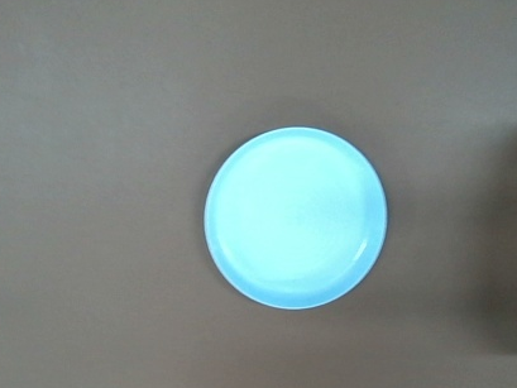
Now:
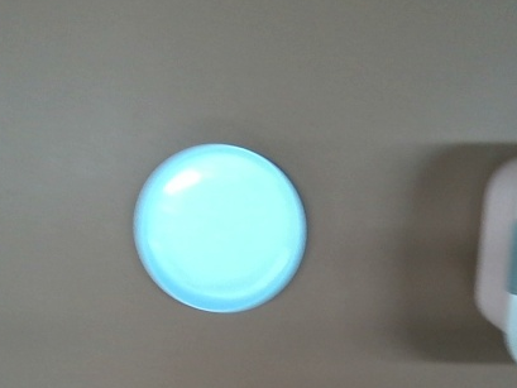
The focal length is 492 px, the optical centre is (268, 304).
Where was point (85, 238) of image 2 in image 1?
[145, 230]
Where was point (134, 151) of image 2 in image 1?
[200, 133]
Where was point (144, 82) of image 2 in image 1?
[211, 56]
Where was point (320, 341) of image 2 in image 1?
[395, 335]
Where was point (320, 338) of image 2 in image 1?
[395, 331]
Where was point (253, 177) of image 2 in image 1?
[331, 162]
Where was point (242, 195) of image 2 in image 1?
[318, 181]
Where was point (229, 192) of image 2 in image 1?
[304, 178]
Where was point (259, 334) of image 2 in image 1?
[332, 329]
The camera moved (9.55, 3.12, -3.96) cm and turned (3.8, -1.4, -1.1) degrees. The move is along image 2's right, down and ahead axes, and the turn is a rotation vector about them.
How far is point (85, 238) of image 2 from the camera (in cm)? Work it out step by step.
In image 1: (145, 230)
Lens distortion: small
Without the rotation = (145, 230) rotated by (-3.8, 1.4, 1.1) degrees = (160, 261)
Disparity in x = 160 - 85 = 75 px
Pixels from centre = 160 - 268 = -108 px
Depth = (focal length × move right - pixels from centre × move ahead) / disparity = (492 × 9.55 - (-108) × (-3.96)) / 75 = (4698.6 - 427.68) / 75 = 4270.92 / 75 = 56.9 cm
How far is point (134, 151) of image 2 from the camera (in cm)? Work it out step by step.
In image 1: (200, 133)
Lens distortion: small
Without the rotation = (200, 133) rotated by (-3.8, 1.4, 1.1) degrees = (216, 168)
Disparity in x = 216 - 134 = 82 px
Pixels from centre = 216 - 268 = -52 px
Depth = (focal length × move right - pixels from centre × move ahead) / disparity = (492 × 9.55 - (-52) × (-3.96)) / 82 = (4698.6 - 205.92) / 82 = 4492.68 / 82 = 54.8 cm
